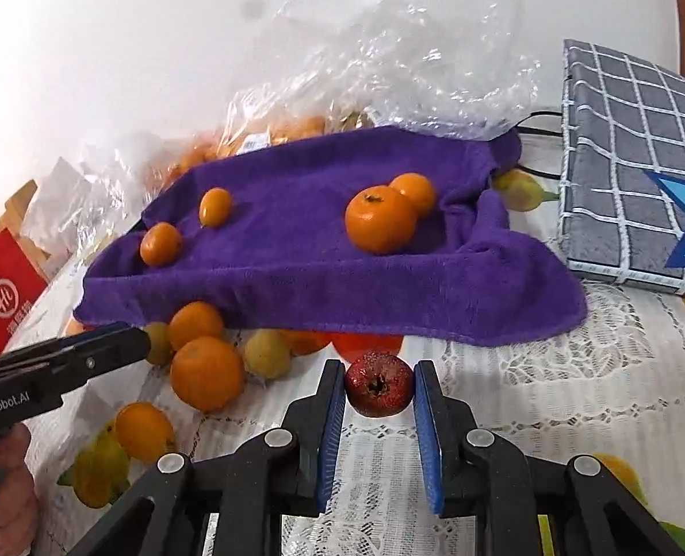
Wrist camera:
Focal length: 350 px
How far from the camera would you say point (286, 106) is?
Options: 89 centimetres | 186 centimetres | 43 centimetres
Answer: 43 centimetres
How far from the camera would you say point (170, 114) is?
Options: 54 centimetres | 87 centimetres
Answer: 54 centimetres
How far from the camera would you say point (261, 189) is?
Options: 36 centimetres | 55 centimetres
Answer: 36 centimetres
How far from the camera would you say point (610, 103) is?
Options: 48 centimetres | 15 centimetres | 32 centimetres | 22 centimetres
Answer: 22 centimetres
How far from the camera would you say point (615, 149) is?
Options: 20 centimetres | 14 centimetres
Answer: 20 centimetres
